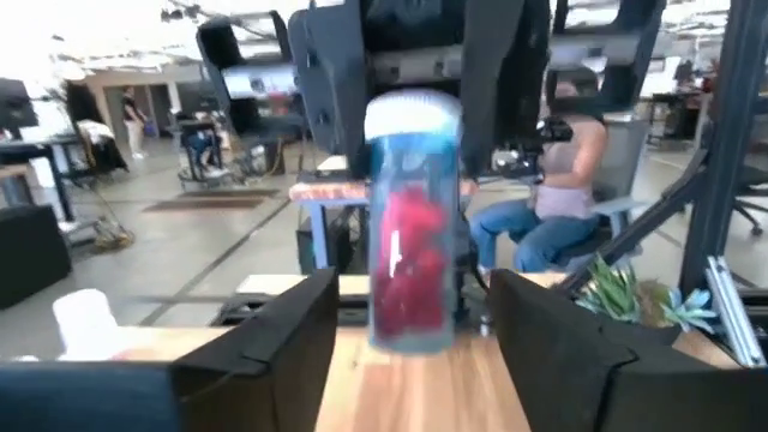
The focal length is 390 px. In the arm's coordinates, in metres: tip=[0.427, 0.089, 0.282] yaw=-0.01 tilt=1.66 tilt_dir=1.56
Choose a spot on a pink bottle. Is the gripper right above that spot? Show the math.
Pink bottle: pixel (413, 222)
Going straight down, the gripper lands at: (422, 286)
Error right in the picture ≈ -0.001 m
Error up in the picture ≈ -0.002 m
Picture right, in the arm's axes = (cos(yaw), sin(yaw)) = (cos(-0.01), sin(-0.01)) = (1.000, -0.010)
Picture up, in the arm's axes = (-sin(yaw), cos(yaw)) = (0.010, 1.000)
Move = error right * picture right + error up * picture up = -0.001 * (1.000, -0.010) + (-0.002) * (0.010, 1.000) = (-0.001, -0.002) m
Goal = tip + move = (0.427, 0.089) + (-0.001, -0.002) = (0.426, 0.087) m
Length of the move = sqrt((-0.001)^2 + (-0.002)^2) = 0.002 m
Lined up (within 0.02 m)? 0.002 < 0.02, so yes
